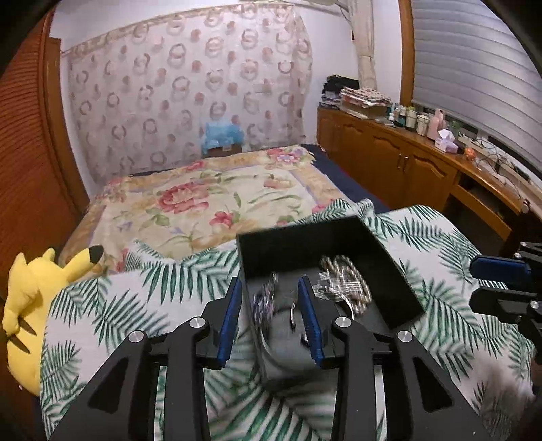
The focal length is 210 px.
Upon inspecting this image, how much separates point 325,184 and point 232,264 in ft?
2.769

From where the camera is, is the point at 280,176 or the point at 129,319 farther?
the point at 280,176

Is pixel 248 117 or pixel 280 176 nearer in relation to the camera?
pixel 280 176

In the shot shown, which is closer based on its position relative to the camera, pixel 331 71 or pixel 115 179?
pixel 115 179

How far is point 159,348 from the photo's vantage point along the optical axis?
62 mm

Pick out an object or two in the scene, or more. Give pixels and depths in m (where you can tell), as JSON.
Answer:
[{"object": "black jewelry box", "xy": [339, 234], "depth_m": 0.212}, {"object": "pearl strand", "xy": [342, 271]}, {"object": "blurred purple flower hair comb", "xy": [266, 299], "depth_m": 0.178}, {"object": "palm-leaf cloth", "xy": [440, 271], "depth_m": 0.208}]

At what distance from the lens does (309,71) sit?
155.2 cm

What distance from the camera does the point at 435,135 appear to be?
94.9cm

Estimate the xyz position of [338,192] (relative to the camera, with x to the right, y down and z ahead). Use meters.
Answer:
(0.315, -0.175, 0.916)

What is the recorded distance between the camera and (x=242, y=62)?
4.520 ft

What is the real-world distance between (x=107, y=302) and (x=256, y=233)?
0.204 m

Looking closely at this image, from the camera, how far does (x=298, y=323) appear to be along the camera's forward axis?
17.5 centimetres

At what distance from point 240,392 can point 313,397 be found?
0.193 ft

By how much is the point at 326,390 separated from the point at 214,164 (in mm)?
1231

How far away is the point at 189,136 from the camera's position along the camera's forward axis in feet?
5.451

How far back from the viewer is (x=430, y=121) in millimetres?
967

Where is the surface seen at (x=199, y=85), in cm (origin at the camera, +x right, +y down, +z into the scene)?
(-61.4, -125.8, 140.6)

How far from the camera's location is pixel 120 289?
7.87 inches
